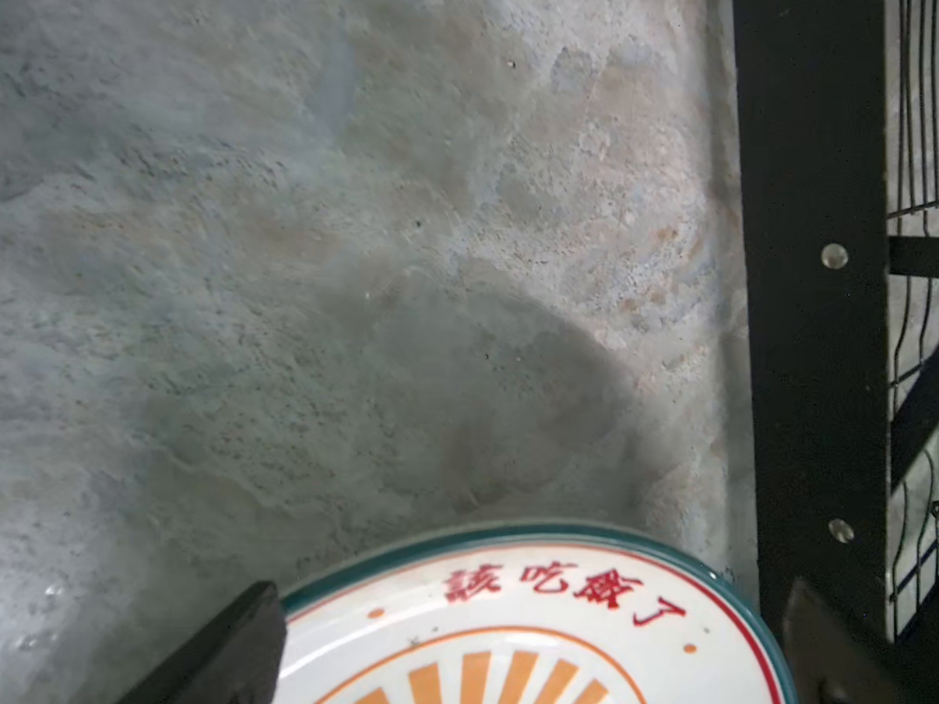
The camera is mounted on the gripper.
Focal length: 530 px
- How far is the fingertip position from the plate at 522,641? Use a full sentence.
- Measured from the fingertips, the plate at 522,641 is 4.8cm away.
